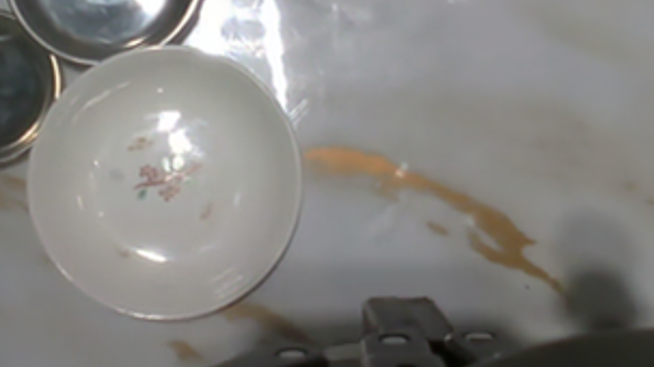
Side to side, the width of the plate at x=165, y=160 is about 10 centimeters.
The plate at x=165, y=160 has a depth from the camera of 38 centimeters.
